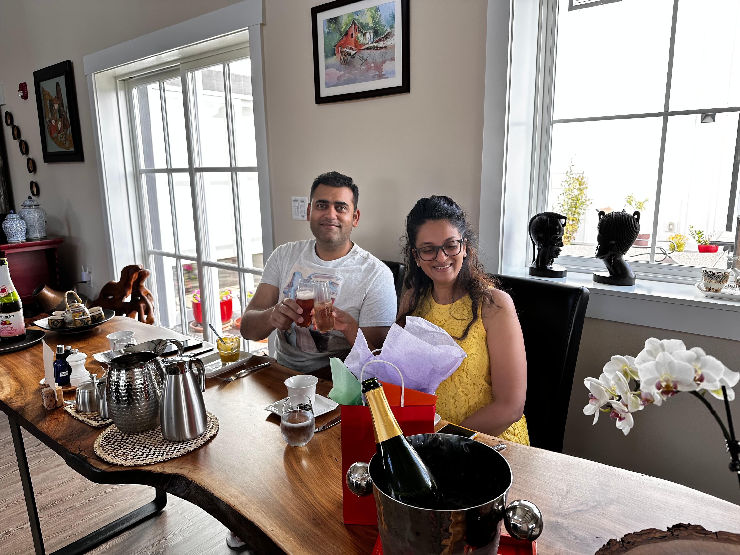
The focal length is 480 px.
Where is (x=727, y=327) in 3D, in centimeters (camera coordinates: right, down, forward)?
(104, 14, 139)

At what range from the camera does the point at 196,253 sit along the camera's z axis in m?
3.27

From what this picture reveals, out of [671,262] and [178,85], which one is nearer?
[671,262]

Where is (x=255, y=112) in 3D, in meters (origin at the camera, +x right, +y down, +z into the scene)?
(-0.59, -0.85, 2.46)

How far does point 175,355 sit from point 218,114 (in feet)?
5.69

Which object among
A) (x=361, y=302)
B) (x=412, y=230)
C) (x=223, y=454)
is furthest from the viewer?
(x=361, y=302)

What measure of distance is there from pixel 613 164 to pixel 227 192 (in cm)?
214

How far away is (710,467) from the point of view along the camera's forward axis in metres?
1.47

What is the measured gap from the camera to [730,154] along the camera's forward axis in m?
1.52

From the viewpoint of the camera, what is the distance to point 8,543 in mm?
1807

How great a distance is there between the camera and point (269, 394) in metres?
1.34

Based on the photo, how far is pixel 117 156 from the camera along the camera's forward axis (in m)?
3.54

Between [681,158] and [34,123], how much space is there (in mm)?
4552

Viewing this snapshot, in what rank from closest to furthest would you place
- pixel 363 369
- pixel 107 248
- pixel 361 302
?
pixel 363 369
pixel 361 302
pixel 107 248

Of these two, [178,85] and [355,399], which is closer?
[355,399]

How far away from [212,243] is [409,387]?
258 cm

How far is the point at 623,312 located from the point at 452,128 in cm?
89

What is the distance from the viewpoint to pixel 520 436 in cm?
137

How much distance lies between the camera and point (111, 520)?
1.93 m

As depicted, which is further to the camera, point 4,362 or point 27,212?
point 27,212

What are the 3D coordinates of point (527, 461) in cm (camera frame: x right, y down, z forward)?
(32, 37, 97)

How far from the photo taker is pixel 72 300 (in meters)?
2.13

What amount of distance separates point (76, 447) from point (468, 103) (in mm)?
1598
